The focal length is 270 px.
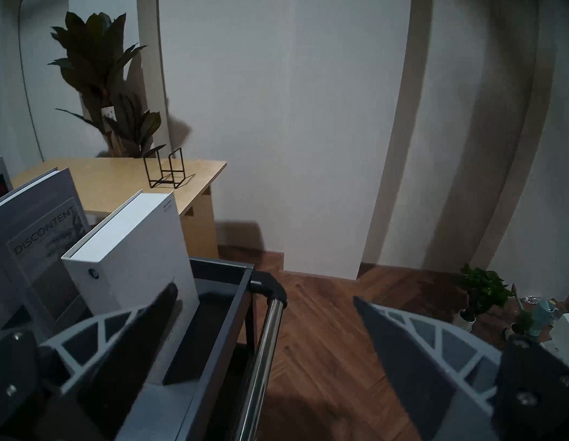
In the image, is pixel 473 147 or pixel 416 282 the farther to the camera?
pixel 416 282

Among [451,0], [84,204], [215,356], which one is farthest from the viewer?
[451,0]

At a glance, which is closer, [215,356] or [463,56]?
[215,356]

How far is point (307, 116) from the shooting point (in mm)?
1291

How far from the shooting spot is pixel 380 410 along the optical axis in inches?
40.42

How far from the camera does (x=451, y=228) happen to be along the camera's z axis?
1.657 meters

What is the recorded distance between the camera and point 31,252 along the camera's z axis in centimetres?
31.8

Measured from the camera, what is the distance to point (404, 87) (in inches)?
52.17

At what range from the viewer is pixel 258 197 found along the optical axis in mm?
1761

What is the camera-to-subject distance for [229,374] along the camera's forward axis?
1.823 feet

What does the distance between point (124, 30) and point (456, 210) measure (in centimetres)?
215.1

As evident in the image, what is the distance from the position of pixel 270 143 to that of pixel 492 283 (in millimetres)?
1518

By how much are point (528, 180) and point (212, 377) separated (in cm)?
172.1

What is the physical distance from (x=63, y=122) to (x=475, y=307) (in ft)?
9.735

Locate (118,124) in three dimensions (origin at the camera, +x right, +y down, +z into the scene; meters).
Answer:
(-0.897, -0.529, 1.320)

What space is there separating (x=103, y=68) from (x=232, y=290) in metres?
1.380

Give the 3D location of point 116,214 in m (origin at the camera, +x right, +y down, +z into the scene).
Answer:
(-0.193, -0.008, 0.284)

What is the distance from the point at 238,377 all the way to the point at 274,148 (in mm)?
1294

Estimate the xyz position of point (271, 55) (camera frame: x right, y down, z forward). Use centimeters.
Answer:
(-6.3, -86.7, 134.0)

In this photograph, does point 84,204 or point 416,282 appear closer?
point 84,204

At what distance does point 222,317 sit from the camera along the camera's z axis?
433 millimetres

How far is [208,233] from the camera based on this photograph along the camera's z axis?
146.9cm

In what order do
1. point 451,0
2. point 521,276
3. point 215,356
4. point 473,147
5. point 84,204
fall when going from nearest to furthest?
point 215,356, point 84,204, point 451,0, point 473,147, point 521,276
